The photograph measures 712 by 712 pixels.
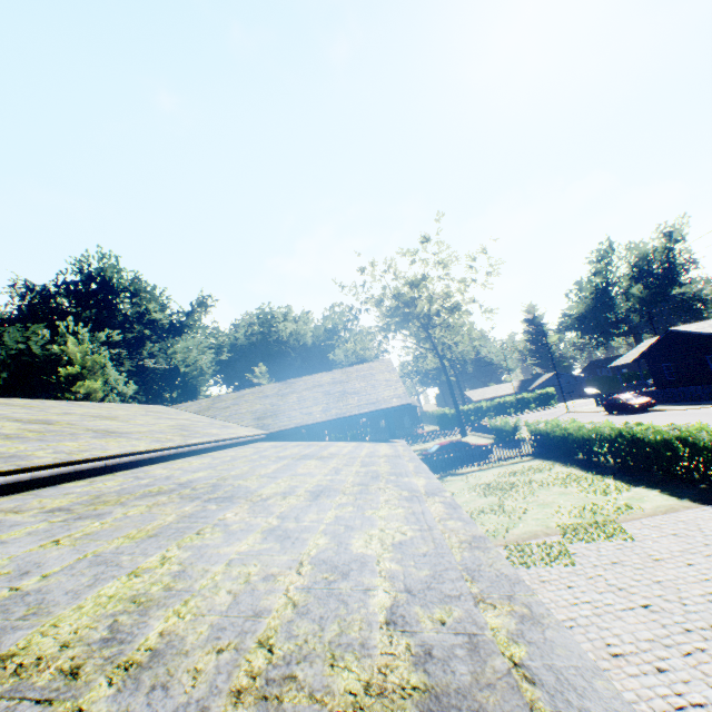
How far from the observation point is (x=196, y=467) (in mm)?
4996

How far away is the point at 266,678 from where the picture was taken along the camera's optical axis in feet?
3.18

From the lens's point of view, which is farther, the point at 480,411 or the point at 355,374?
the point at 480,411

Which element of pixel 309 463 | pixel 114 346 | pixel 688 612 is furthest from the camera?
pixel 114 346

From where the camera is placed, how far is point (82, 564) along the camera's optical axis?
1.73m

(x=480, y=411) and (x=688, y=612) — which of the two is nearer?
(x=688, y=612)

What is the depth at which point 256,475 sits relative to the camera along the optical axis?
14.1ft

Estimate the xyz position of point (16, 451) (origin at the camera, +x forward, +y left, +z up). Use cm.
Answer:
(392, 374, -105)

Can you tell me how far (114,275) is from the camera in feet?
140

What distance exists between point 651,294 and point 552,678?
302 feet

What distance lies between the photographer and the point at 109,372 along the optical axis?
112ft

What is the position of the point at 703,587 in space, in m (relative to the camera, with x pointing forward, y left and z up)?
(6.59, -6.44, -4.30)

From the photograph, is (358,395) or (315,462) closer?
(315,462)

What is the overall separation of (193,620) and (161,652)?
0.17 metres

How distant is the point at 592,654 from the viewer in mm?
5582

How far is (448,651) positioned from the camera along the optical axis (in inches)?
42.2

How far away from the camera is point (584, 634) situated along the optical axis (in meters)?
6.05

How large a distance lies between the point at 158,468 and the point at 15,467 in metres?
1.77

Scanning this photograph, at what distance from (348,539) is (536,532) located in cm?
1097

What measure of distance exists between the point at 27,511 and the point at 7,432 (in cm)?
322

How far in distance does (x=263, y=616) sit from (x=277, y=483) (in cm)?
261

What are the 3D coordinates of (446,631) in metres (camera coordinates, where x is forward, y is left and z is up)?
(1.17, -0.30, -0.91)

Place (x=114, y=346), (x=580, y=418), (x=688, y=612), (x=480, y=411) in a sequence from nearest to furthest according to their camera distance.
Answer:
(x=688, y=612), (x=580, y=418), (x=114, y=346), (x=480, y=411)
